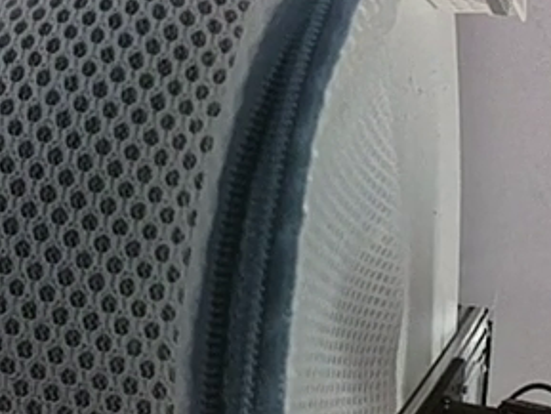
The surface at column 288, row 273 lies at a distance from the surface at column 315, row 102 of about 2.1 centimetres.
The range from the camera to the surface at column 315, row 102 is 7.9 centimetres.
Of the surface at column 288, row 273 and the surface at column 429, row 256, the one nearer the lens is the surface at column 288, row 273.
